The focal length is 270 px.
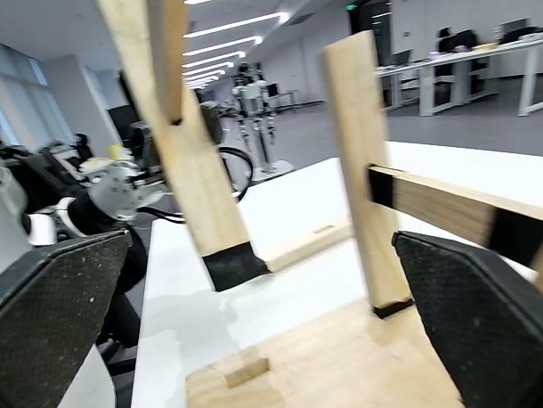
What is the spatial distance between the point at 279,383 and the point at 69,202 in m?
0.367

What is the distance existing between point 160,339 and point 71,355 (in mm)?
282

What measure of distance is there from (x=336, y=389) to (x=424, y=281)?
0.158m

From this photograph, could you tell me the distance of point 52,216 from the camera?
0.361 metres

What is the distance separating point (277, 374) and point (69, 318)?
18.9cm

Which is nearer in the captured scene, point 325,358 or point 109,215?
point 325,358

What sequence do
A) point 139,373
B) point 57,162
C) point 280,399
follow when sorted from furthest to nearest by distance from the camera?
point 57,162 → point 139,373 → point 280,399

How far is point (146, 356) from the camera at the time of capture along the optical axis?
0.286 meters

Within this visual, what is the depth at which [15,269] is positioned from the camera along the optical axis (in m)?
0.059

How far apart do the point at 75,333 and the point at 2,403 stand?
0.068ft

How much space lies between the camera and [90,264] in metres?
0.072

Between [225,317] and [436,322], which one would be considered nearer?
[436,322]

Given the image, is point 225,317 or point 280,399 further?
point 225,317

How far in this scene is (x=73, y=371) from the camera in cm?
6.6

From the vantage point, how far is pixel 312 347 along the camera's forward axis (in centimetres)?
22.5

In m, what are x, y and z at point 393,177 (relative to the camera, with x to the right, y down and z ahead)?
(0.084, -0.018, 0.192)

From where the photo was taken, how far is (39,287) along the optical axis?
0.059 m

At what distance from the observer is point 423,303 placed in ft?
0.258

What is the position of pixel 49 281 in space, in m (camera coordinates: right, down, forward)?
(-0.052, 0.018, 0.061)

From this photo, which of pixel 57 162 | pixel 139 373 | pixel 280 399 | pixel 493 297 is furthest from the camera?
pixel 57 162

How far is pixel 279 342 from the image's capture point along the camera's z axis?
23.8 centimetres

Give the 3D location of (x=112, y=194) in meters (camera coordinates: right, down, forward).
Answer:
(-0.204, -0.012, 0.344)
